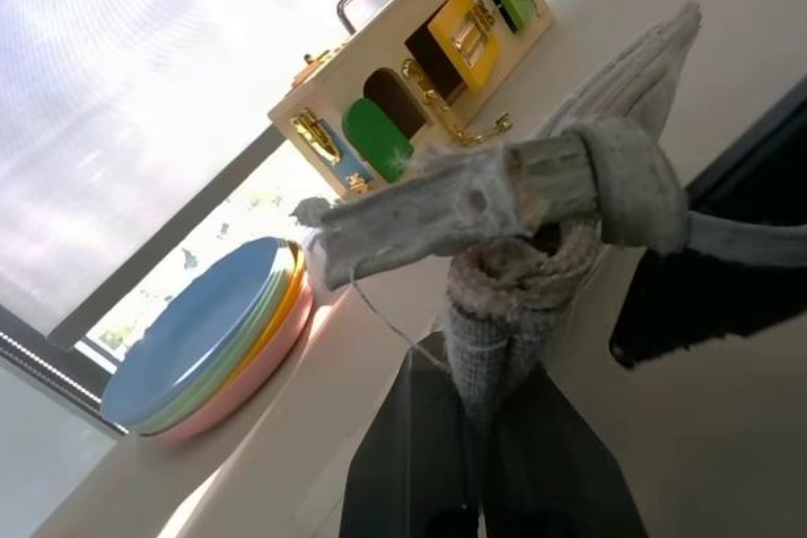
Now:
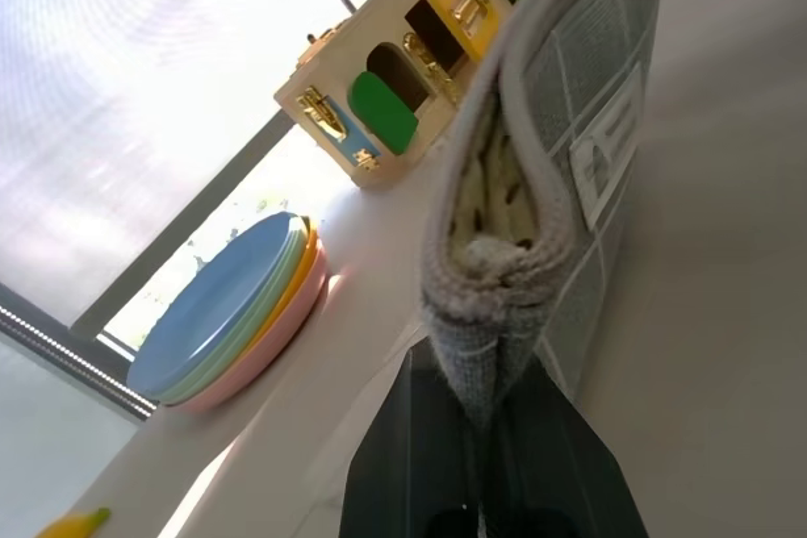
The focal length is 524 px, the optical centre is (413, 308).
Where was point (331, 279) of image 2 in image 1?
[318, 311]
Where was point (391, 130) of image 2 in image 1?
[384, 157]
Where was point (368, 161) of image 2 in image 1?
[361, 185]
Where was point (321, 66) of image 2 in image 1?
[318, 88]
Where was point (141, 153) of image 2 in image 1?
[129, 160]
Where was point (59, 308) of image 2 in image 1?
[36, 315]
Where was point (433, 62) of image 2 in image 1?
[431, 90]
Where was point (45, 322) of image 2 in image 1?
[20, 331]
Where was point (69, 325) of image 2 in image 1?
[46, 333]
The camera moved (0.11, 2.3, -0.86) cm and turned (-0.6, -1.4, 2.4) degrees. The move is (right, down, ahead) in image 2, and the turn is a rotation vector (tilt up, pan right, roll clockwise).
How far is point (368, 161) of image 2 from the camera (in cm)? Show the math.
Same point in image 1: (361, 185)
Lens distortion: small
Corrected for the turn = (361, 185) rotated by (0.6, 1.4, -2.4) degrees = (369, 182)
Disparity in y = 182 - 161 = 21 px
Pixels from centre = 182 - 308 = -126 px
Depth = (focal length * move down - pixels from centre * move ahead) / disparity = (524 * 2.3 - (-126) * (-0.86)) / 21 = (1205.2 - 108.36) / 21 = 1096.84 / 21 = 52.2 cm
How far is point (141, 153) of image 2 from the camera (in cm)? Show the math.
Same point in image 1: (129, 160)
Lens distortion: small
Corrected for the turn = (129, 160) rotated by (0.6, 1.4, -2.4) degrees = (139, 168)
Disparity in y = 168 - 153 = 15 px
Pixels from centre = 168 - 308 = -140 px
Depth = (focal length * move down - pixels from centre * move ahead) / disparity = (524 * 2.3 - (-140) * (-0.86)) / 15 = (1205.2 - 120.4) / 15 = 1084.8 / 15 = 72.3 cm
